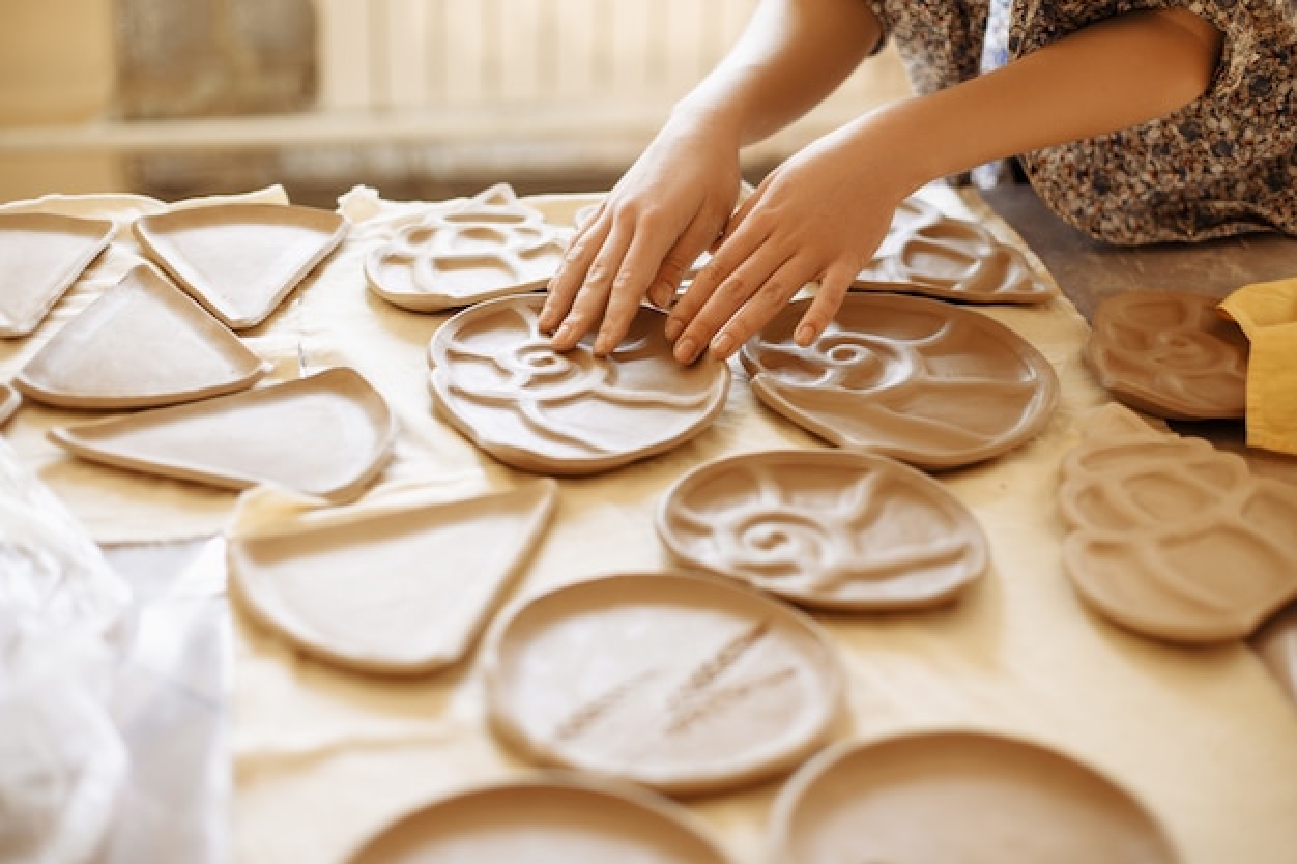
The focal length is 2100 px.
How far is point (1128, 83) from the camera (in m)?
1.420
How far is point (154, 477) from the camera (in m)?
1.214
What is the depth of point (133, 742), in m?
1.018
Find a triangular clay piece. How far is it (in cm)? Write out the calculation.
Pixel: (253, 438)
Opposite edges: (54, 442), (394, 434)
Span in pixels = √((394 - 54)² + (442 - 434)²) = 340 px
Actual span ≈ 20.0 cm
Distance from the camera = focal length · actual span / span in pixels = 2100 · 20.0 / 340 = 123.5 cm
